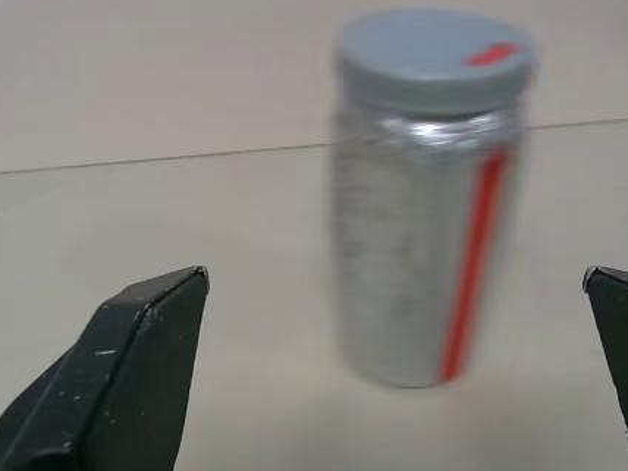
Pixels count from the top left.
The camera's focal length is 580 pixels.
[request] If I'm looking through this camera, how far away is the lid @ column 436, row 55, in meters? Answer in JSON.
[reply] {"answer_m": 0.148}
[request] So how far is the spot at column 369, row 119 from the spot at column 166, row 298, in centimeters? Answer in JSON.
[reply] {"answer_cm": 8.5}
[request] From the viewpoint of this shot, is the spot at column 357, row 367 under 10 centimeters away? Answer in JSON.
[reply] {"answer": false}
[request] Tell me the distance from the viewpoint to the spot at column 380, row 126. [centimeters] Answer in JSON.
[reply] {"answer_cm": 14.9}
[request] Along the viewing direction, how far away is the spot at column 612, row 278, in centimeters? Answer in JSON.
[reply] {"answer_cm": 9.2}
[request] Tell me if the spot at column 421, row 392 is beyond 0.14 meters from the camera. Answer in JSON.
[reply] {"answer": true}
